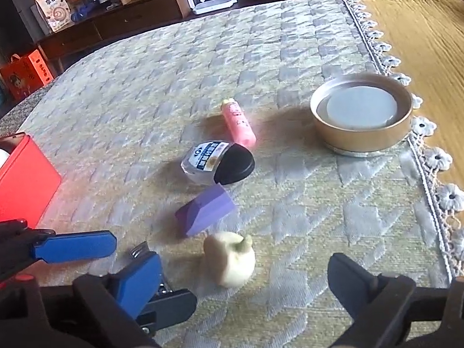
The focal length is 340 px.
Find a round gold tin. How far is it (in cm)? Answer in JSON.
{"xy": [362, 119], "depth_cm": 22.0}
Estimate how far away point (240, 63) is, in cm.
36.5
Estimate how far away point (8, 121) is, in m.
0.51
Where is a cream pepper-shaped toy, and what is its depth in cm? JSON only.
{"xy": [231, 264], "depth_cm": 16.4}
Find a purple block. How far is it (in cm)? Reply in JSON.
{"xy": [206, 214], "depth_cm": 20.7}
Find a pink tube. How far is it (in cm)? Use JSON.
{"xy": [238, 123], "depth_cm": 25.8}
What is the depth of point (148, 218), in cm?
23.5
